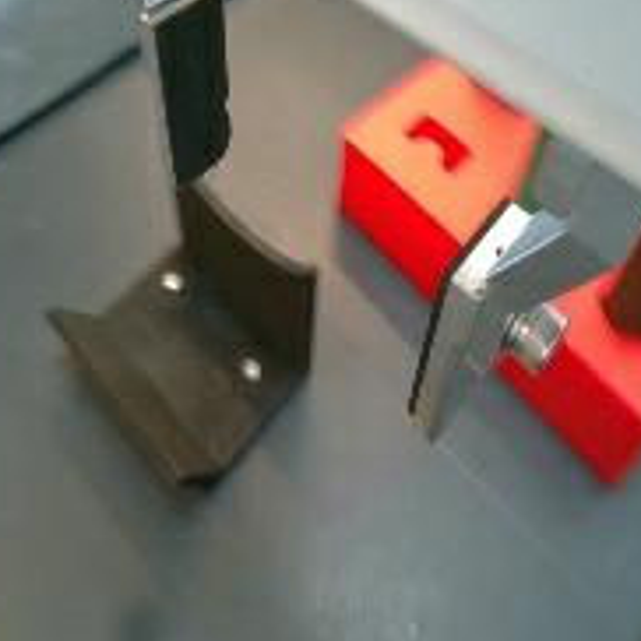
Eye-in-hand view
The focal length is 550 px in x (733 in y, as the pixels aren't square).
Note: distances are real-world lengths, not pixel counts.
range pixel (297, 156) to pixel (466, 220)	6.0 inches
distance between pixel (480, 427) and pixel (325, 561)	4.5 inches
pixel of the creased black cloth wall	not found
